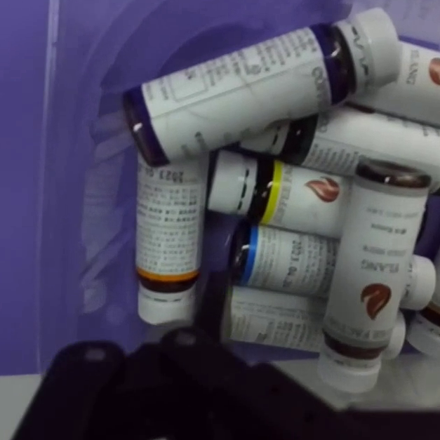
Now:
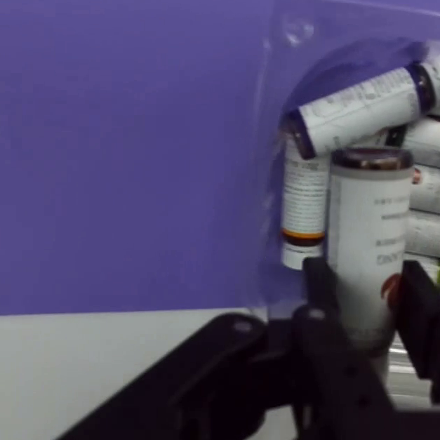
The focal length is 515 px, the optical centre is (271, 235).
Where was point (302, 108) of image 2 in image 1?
[146, 86]
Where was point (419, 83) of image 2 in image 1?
[331, 52]
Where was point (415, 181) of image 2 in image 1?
[331, 197]
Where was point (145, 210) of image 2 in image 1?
out of view
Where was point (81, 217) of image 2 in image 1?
out of view
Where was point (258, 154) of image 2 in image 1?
[103, 154]
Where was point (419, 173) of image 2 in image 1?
[335, 187]
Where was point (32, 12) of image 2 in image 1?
out of view
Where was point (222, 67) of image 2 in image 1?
[38, 17]
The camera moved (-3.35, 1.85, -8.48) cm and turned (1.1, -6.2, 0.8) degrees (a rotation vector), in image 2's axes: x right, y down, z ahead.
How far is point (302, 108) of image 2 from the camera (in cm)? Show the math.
Same point in image 1: (146, 86)
Lens distortion: small
With the camera's turn undone = (146, 86) rotated by (-1.1, 6.2, -0.8) degrees = (202, 101)
Disparity in x = 202 − 302 = -100 px
Pixels from centre = 202 − 271 = -69 px
Depth = (focal length × move right − pixels from centre × move ahead) / disparity = (515 × (-3.35) − (-69) × (-8.48)) / (-100) = (-1725.25 − 585.12) / (-100) = -2310.37 / (-100) = 23.1 cm
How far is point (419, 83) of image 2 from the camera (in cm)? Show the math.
Same point in image 1: (331, 52)
Lens distortion: small
With the camera's turn undone = (331, 52) rotated by (-1.1, 6.2, -0.8) degrees = (385, 59)
Disparity in x = 385 − 419 = -34 px
Pixels from centre = 385 − 271 = 114 px
Depth = (focal length × move right − pixels from centre × move ahead) / disparity = (515 × (-3.35) − 114 × (-8.48)) / (-34) = (-1725.25 − (-966.72)) / (-34) = -758.53 / (-34) = 22.3 cm
